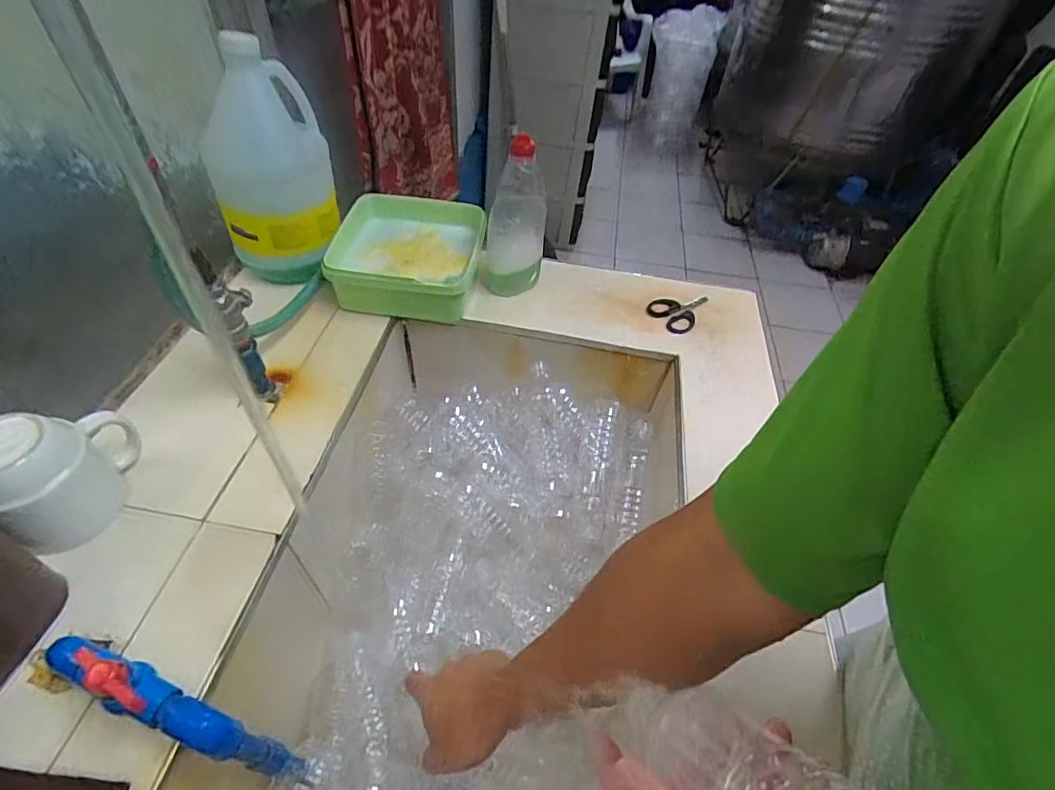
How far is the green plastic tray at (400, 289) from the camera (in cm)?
75.0
